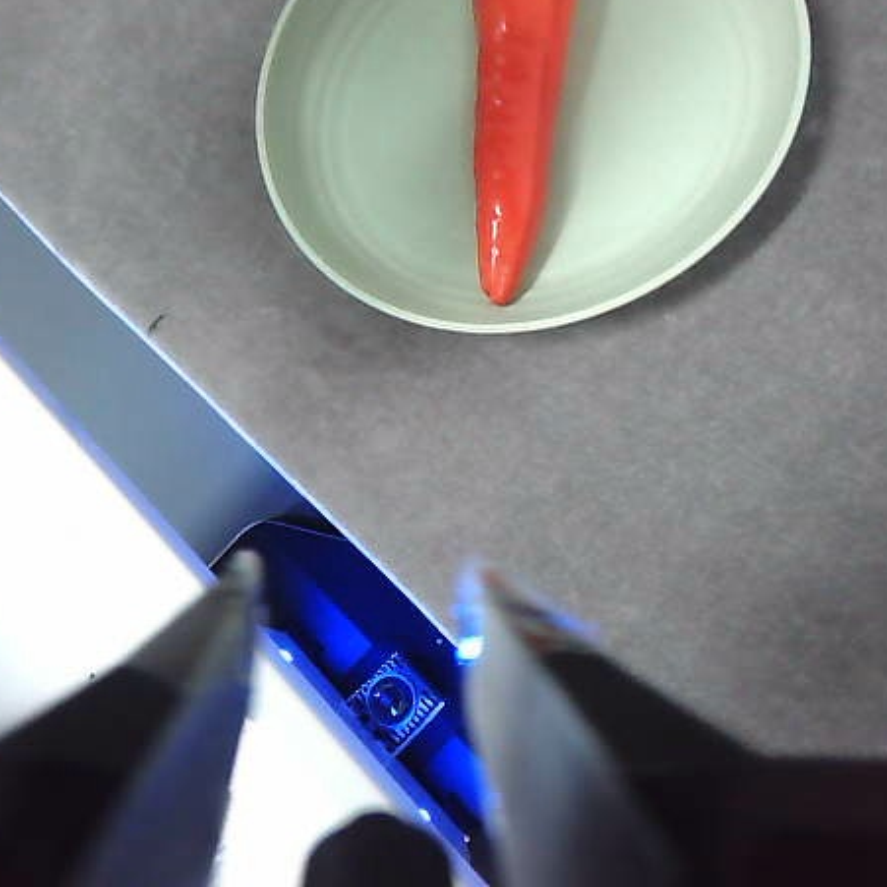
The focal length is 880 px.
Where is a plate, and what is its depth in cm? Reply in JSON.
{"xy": [644, 158], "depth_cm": 32.3}
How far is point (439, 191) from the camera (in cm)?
34.5
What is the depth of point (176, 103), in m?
0.390
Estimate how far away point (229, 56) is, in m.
0.387
